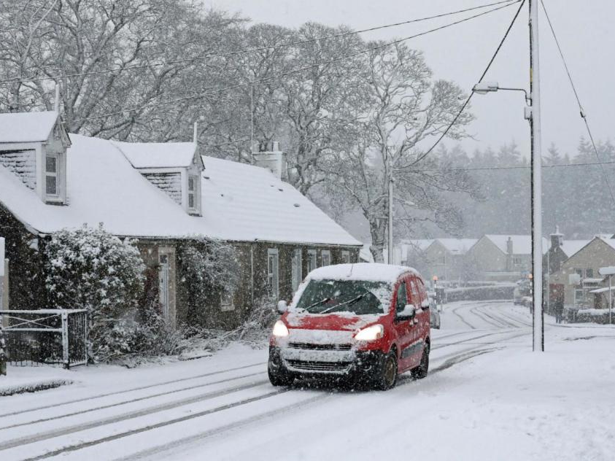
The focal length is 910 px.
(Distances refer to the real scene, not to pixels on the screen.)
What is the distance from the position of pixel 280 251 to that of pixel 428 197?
21.1 metres

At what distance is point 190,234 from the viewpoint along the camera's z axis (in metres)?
25.6

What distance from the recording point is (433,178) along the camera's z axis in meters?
52.0

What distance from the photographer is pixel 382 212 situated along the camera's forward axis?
5240 centimetres

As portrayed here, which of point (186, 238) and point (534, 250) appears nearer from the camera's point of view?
point (534, 250)

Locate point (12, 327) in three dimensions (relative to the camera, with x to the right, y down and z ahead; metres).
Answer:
(-5.92, 1.96, 18.37)

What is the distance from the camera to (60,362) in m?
18.5

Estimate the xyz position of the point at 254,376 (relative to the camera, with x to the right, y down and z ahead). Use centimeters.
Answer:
(-98, 272, 1699)

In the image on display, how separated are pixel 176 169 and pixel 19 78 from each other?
38.7 ft

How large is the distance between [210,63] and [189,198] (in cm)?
1733

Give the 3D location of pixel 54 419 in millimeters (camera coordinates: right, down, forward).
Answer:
(-3187, 2384, 11499)

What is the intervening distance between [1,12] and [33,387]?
26.4m

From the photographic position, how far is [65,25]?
1490 inches

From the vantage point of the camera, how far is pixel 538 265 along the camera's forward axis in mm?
20386

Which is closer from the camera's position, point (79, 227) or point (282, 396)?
point (282, 396)

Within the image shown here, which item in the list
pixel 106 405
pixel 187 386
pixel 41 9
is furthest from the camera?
pixel 41 9

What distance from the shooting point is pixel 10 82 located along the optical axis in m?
37.3

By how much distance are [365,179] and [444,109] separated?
19.8 feet

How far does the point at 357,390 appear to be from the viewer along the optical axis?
567 inches

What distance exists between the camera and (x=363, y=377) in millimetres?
13761

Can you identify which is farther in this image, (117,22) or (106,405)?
(117,22)

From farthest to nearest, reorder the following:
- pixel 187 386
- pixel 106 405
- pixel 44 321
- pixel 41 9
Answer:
pixel 41 9 → pixel 44 321 → pixel 187 386 → pixel 106 405

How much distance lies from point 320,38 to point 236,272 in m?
21.1
